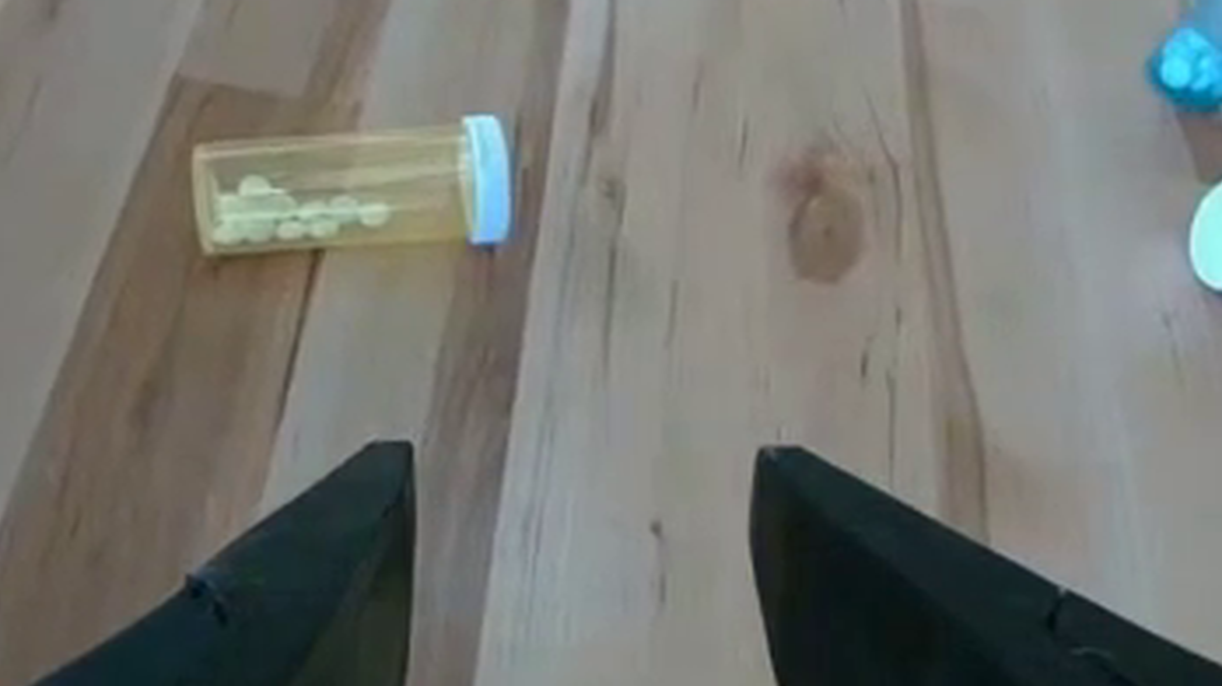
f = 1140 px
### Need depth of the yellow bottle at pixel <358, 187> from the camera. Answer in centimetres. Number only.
24.9

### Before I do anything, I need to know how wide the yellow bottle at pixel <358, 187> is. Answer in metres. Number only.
0.024

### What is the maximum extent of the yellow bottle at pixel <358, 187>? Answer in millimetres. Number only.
66

